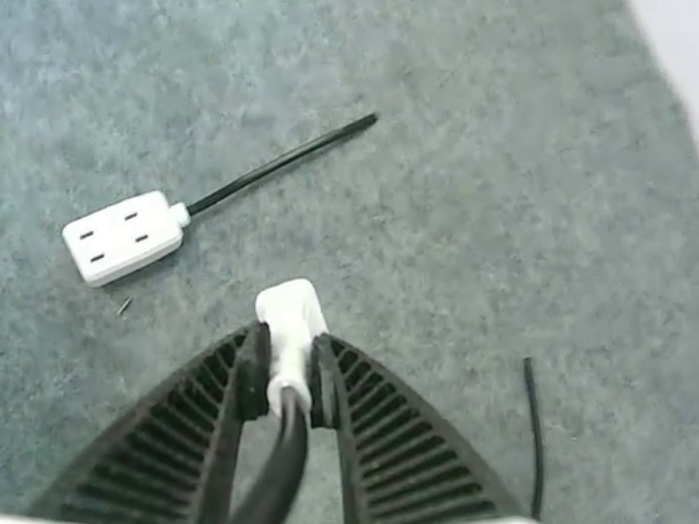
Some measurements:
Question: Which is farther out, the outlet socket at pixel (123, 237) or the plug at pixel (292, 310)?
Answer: Probably the outlet socket.

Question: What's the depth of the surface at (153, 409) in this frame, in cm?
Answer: That's 9.8 cm.

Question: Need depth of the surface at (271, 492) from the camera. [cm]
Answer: Close to 9.9 cm.

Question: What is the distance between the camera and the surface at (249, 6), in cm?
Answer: That's 35.6 cm.

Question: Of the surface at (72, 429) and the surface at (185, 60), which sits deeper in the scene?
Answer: The farther one is the surface at (185, 60).

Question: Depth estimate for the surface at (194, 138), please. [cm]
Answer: Approximately 32.5 cm.

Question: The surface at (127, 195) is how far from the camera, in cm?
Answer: Estimated at 30.7 cm.

